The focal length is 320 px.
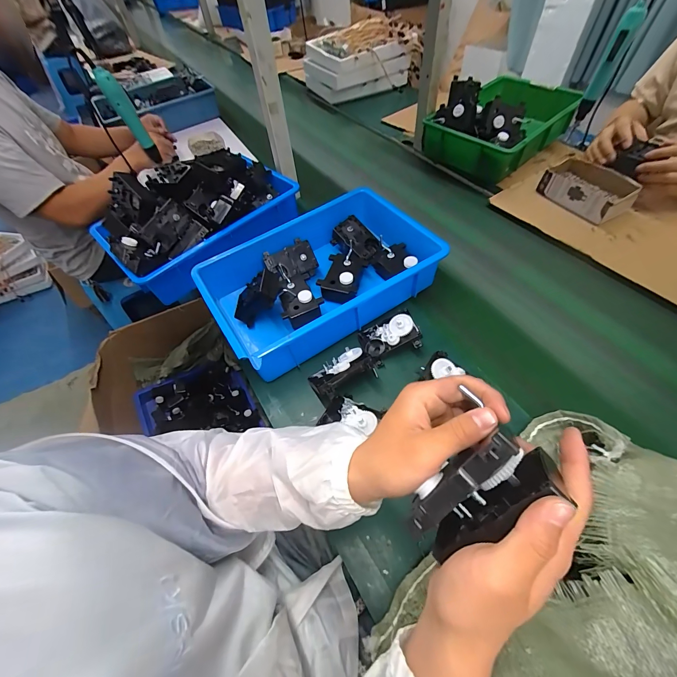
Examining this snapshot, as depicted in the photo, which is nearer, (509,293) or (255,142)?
(509,293)

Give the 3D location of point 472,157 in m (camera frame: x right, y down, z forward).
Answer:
(0.334, -0.454, 0.790)

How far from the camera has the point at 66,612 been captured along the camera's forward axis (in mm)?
179

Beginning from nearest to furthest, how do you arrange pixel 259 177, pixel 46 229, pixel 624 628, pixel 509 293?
pixel 624 628
pixel 509 293
pixel 259 177
pixel 46 229

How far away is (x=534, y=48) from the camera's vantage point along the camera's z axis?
169.4 centimetres

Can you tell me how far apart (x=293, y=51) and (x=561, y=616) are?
84.32 inches

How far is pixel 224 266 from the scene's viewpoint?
64.1cm

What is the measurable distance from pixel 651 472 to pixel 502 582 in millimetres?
323

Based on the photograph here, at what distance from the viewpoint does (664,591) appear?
0.258 meters

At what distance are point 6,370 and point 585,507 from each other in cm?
229.2

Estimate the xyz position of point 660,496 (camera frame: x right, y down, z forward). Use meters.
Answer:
(0.355, 0.174, 0.348)

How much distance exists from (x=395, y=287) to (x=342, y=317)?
0.351ft

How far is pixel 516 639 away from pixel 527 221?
737 mm

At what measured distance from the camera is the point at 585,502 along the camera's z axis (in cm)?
20.0

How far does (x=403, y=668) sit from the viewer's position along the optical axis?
21.7cm

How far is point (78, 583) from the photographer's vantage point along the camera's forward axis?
19.5 cm

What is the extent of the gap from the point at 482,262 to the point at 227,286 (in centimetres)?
53.3

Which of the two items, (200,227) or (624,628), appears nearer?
(624,628)

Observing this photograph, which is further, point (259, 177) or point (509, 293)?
point (259, 177)

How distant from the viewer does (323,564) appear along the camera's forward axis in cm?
46.3

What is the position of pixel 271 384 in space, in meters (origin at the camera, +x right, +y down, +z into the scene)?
(-0.118, 0.081, 0.555)

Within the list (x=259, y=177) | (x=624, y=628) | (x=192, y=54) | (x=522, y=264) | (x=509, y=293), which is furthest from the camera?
(x=192, y=54)

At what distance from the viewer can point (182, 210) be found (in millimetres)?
656
